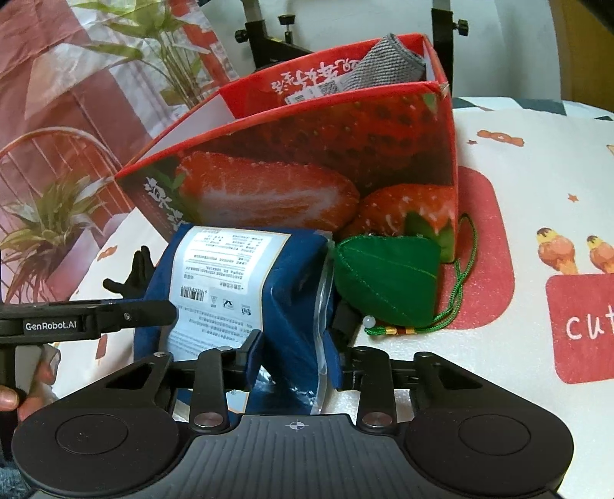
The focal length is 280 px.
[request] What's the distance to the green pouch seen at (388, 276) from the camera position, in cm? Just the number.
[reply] 15.3
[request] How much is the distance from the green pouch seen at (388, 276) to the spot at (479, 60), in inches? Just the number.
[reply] 44.4
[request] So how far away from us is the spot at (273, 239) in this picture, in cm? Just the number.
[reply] 18.2
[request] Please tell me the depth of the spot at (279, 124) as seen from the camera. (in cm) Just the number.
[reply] 14.4
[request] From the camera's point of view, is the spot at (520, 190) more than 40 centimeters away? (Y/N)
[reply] N
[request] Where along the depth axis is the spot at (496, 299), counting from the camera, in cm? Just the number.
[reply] 15.2
